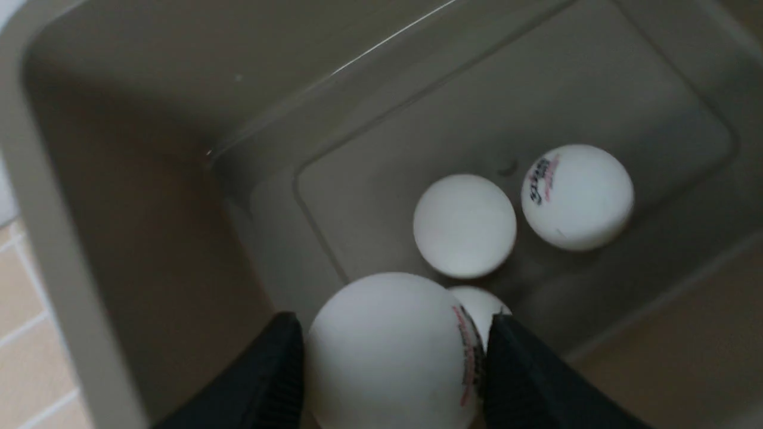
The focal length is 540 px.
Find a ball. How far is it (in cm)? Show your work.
Pixel: (579, 197)
Endpoints: (539, 159), (616, 236)
Apparent size = √((616 - 539)² + (236 - 159)²) = 109 px
True size ≈ 3.9 cm
Depth = focal length × true size / apparent size = 540 × 3.9 / 109 = 19.3 cm
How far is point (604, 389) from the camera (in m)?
0.177
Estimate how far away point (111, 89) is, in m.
0.203
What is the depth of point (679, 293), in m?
0.211
